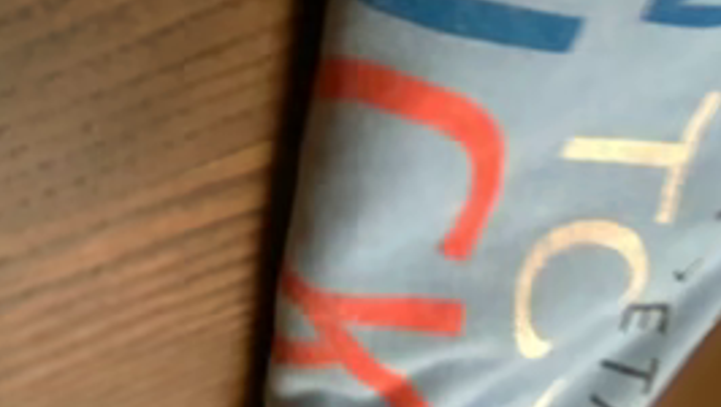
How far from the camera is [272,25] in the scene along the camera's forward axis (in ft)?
0.552

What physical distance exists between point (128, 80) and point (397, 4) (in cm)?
5.0

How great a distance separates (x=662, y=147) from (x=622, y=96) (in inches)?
0.92

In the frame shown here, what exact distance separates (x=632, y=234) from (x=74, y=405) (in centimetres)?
13.1

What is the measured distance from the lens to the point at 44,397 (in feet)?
0.612

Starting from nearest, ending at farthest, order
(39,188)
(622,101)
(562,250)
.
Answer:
(39,188) → (622,101) → (562,250)

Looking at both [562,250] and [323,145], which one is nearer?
[323,145]

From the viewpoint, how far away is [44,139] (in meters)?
0.153

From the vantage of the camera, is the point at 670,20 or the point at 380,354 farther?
the point at 380,354

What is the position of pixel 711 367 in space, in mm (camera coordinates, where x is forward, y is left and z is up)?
(438, -171, -79)

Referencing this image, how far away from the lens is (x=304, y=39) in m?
0.176

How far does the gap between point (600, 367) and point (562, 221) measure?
0.062 metres

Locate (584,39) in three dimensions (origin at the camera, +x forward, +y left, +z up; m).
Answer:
(0.163, -0.042, 0.031)

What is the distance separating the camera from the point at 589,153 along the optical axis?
185mm

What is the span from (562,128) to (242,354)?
95mm

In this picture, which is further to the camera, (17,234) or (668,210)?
(668,210)

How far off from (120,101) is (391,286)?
7.0 cm

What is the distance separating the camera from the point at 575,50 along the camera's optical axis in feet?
0.537

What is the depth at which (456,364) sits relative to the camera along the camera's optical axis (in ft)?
0.691

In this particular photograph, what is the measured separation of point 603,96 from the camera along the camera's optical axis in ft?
0.574

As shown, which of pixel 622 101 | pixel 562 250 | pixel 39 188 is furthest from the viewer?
pixel 562 250

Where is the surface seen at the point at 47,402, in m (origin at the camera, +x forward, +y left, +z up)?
(0.188, 0.065, -0.041)

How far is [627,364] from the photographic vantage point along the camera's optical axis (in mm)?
243
